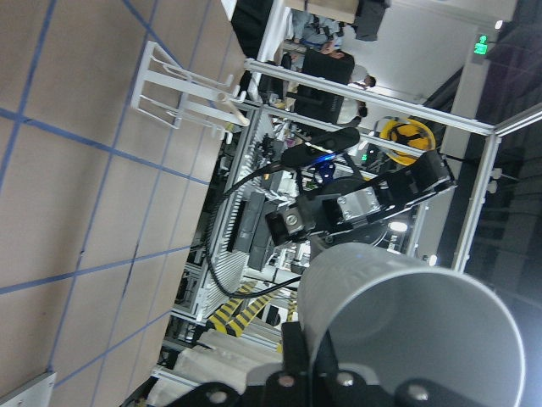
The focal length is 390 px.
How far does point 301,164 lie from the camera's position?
1.432 ft

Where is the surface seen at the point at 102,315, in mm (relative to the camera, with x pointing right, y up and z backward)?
(-389, -249, -891)

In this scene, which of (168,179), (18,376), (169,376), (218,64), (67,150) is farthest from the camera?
(169,376)

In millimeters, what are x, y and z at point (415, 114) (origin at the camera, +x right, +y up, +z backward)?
(511, 327, -1414)

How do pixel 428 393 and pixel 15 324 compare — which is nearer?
pixel 428 393

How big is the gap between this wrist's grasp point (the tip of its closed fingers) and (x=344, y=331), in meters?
0.072

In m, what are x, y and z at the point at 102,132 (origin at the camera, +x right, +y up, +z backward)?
(-0.294, 0.125, -0.677)

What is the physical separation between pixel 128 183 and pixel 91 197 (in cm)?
12.8

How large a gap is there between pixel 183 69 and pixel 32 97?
1.408 ft

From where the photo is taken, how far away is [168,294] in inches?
53.21

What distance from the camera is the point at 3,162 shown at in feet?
1.599

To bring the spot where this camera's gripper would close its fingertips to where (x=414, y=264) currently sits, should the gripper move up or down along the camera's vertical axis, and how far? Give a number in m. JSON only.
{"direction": "up", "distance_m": 0.035}

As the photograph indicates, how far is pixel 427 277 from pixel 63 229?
626mm

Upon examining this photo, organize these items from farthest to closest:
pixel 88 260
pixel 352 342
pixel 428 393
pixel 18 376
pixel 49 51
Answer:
pixel 88 260, pixel 18 376, pixel 49 51, pixel 352 342, pixel 428 393

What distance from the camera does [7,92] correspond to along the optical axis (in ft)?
1.509

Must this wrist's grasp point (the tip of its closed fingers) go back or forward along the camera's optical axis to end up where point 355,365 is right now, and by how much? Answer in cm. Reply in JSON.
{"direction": "forward", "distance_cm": 4.2}

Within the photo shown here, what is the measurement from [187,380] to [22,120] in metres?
1.195

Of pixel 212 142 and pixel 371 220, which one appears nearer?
pixel 371 220

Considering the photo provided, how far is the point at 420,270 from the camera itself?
0.466 ft

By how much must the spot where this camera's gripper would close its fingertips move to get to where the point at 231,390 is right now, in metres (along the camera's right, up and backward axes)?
(-0.024, 0.006, 0.052)

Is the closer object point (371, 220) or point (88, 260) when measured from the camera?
point (371, 220)

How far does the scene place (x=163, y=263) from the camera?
1196 millimetres

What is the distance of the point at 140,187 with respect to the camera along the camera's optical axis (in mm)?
885

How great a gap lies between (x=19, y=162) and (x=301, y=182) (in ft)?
1.261

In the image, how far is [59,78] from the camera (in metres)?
0.536

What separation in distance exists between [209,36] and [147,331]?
0.892 m

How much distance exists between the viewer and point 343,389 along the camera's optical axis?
0.355 ft
